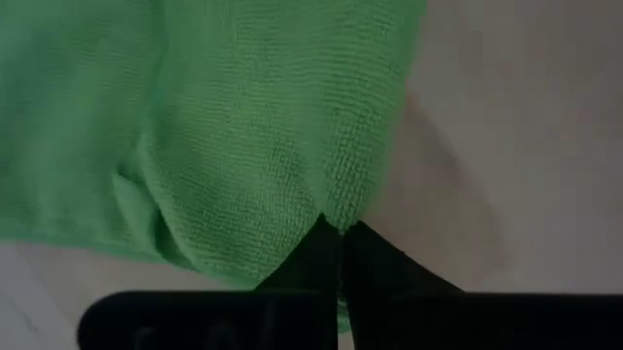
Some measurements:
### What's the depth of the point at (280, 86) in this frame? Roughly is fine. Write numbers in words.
Twelve centimetres

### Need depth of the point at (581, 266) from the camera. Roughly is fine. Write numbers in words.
Fourteen centimetres

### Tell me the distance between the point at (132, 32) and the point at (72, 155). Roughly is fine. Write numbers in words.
Six centimetres

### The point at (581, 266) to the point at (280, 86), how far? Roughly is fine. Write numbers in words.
Sixteen centimetres

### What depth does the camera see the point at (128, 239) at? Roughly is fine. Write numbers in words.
Thirteen centimetres

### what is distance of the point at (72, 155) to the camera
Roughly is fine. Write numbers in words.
Thirteen centimetres

